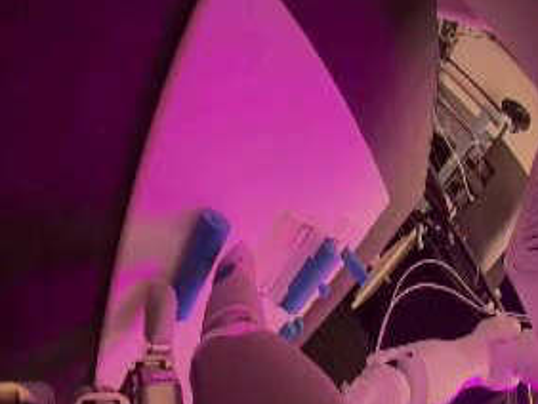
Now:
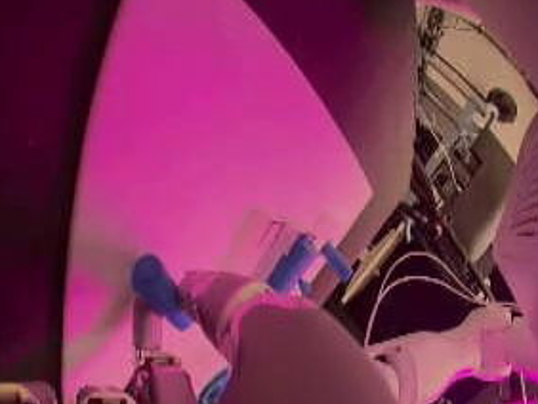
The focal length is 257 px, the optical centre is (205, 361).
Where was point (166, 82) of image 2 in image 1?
[225, 91]
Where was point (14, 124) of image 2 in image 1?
[86, 112]
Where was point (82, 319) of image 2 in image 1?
[127, 309]
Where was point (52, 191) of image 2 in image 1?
[114, 182]
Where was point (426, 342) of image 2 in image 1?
[436, 349]
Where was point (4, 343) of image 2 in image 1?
[49, 329]
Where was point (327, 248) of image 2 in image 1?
[345, 253]
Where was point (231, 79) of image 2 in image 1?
[278, 91]
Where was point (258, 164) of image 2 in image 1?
[293, 171]
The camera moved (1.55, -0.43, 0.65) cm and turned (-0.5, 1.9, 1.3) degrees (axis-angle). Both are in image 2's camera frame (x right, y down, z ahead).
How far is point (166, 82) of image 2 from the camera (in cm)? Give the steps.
Same point in image 1: (225, 91)
Lens distortion: too large to triangulate
Depth ≈ 6.6 cm
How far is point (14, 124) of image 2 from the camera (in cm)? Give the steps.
Same point in image 1: (86, 112)
Lens distortion: too large to triangulate
Depth ≈ 4.7 cm
